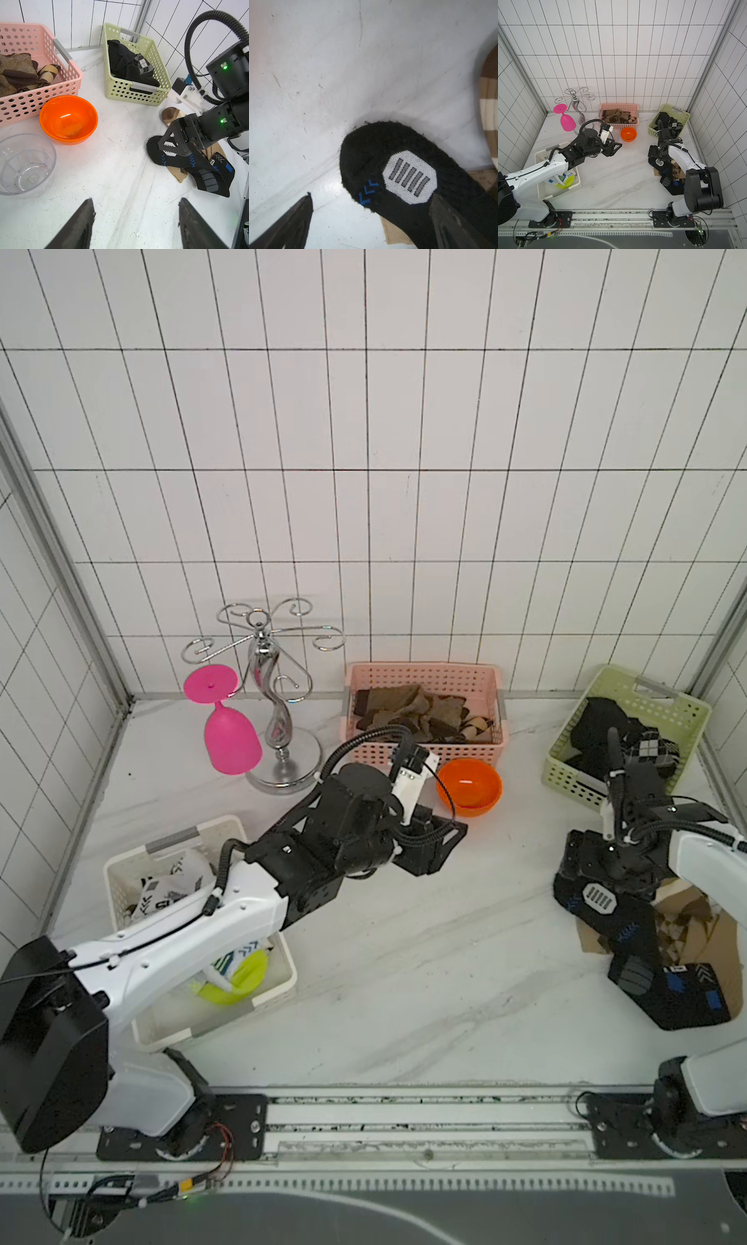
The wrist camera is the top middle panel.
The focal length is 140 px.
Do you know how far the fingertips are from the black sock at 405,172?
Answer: Around 2.1 in to the black sock at 405,172.
